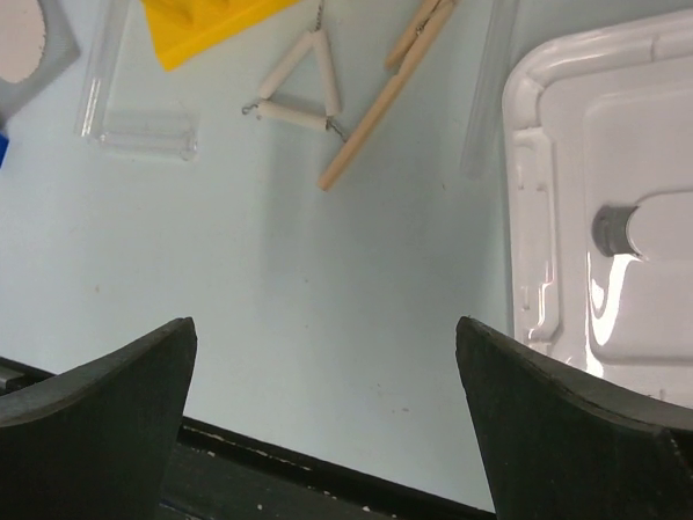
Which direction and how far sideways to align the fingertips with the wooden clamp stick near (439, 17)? Should be 6.9 cm right.
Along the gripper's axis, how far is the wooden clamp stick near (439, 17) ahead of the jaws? Roughly 21.3 cm.
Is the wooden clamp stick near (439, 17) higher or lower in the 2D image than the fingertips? In the 2D image, the wooden clamp stick near (439, 17) appears higher than the fingertips.
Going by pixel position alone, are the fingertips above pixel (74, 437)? Yes.
